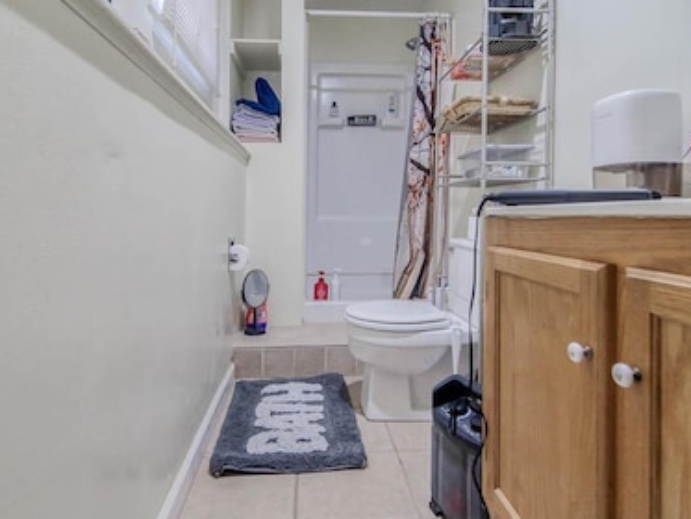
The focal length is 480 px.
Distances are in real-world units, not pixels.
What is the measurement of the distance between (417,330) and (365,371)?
0.34 m

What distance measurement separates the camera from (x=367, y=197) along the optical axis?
3613mm

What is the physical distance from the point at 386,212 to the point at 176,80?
2510mm

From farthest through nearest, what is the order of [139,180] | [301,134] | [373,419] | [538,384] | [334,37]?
1. [334,37]
2. [301,134]
3. [373,419]
4. [139,180]
5. [538,384]

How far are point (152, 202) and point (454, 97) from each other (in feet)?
6.58

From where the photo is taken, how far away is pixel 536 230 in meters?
0.87

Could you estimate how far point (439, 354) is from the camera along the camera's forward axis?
6.14 feet

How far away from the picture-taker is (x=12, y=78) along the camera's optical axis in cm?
57

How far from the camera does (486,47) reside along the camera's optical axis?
179 centimetres

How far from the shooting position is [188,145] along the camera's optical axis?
1428mm

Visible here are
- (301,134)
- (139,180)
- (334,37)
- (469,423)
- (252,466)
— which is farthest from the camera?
(334,37)

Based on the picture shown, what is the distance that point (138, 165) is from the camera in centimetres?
100

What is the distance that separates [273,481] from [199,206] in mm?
912

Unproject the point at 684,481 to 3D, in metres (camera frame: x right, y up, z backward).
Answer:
(0.37, -0.24, -0.52)

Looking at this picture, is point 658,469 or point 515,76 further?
point 515,76

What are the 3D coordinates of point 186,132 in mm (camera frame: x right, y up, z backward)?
(-470, 371, -1406)

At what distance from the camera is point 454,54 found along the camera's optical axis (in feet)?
8.98

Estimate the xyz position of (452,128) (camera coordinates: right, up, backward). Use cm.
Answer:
(51, 62, -234)

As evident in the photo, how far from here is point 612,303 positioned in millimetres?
647

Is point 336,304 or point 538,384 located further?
point 336,304

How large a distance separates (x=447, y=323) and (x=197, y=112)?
3.82 ft

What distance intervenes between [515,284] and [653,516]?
0.44m

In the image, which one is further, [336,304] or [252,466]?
[336,304]
